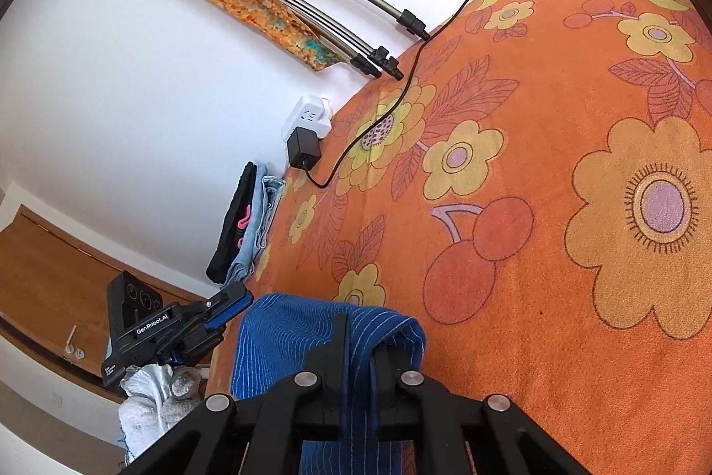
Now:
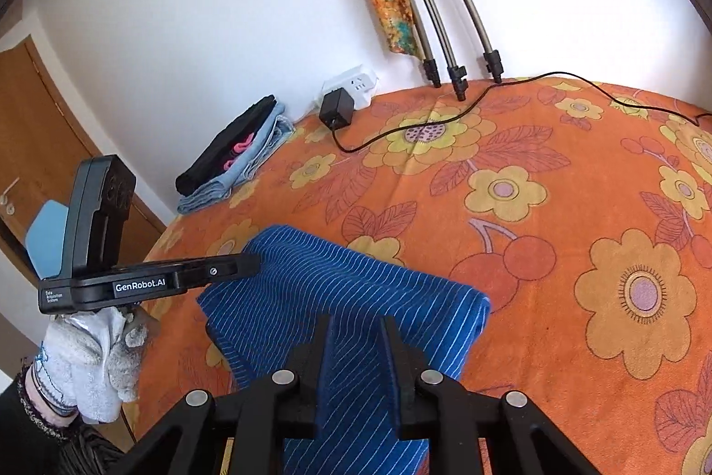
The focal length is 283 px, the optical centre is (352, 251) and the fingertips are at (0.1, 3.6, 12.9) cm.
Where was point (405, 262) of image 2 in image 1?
[384, 286]
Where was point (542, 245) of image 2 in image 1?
[512, 204]
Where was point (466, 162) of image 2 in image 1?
[417, 145]
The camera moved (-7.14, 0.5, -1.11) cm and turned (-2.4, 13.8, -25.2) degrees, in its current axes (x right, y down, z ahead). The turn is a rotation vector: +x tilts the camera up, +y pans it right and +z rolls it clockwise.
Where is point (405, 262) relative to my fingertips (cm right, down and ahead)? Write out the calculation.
In image 1: (384, 286)
Lens distortion: small
With the camera's turn undone = (384, 286) rotated by (2.4, -13.8, 25.2) degrees = (302, 270)
Shift in x = 302 − 405 = -103 px
Pixels from centre = 302 − 352 = -50 px
Depth = (focal length × move right − pixels from centre × move ahead) ÷ shift = (283 × (-7.14) − (-50) × (-1.11)) ÷ (-103) = (-2020.62 − 55.5) ÷ (-103) = -2076.12 ÷ (-103) = 20.2 cm
Right of the camera = (x − centre x) × depth ÷ focal length = (405 − 352) × 20.2 ÷ 283 = 3.8 cm
Down from the camera = (y − centre y) × depth ÷ focal length = (262 − 251) × 20.2 ÷ 283 = 0.8 cm
Offset = (right, down, depth) − fingertips = (3.8, 0.8, 20.2) − (0.1, 3.6, 12.9) = (3.7, -2.8, 7.3) cm
Would closing now pinch that exact spot? no
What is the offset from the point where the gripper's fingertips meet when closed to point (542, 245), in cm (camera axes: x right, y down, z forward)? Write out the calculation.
In image 1: (512, 204)
Lens distortion: too large to triangulate
Depth by eye ≈ 15.8 cm
Right of the camera ≈ 12.7 cm
Down from the camera ≈ -0.4 cm
Offset = (right, down, depth) − fingertips = (12.7, -0.4, 15.8) − (0.1, 3.6, 12.9) = (12.6, -4.0, 2.9) cm
Would closing now pinch that exact spot? no
